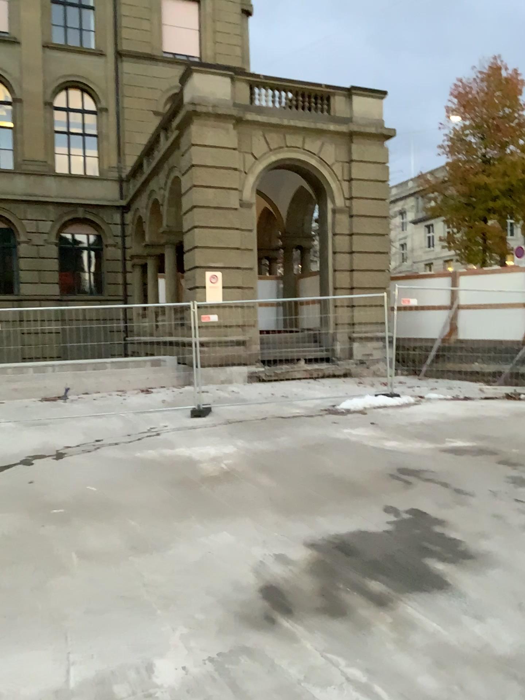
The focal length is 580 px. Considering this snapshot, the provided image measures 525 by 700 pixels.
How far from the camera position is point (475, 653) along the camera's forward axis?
8.57 feet

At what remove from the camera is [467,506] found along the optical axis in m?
4.59

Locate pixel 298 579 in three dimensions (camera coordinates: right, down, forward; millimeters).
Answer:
(216, 1399, 3426)

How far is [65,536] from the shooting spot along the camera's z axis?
4305 mm

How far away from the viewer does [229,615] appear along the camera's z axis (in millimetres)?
3043

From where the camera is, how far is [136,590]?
11.1 ft

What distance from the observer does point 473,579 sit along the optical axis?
333 centimetres

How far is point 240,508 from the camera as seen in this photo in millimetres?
4773

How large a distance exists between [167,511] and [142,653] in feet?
6.76

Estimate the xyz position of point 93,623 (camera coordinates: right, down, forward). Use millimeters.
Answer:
(-875, 1461, 3020)

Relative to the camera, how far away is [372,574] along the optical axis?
136 inches

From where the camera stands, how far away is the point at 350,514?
14.9 ft

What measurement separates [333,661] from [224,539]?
1642mm

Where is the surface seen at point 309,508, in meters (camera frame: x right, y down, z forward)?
(0.39, 1.35, 4.71)
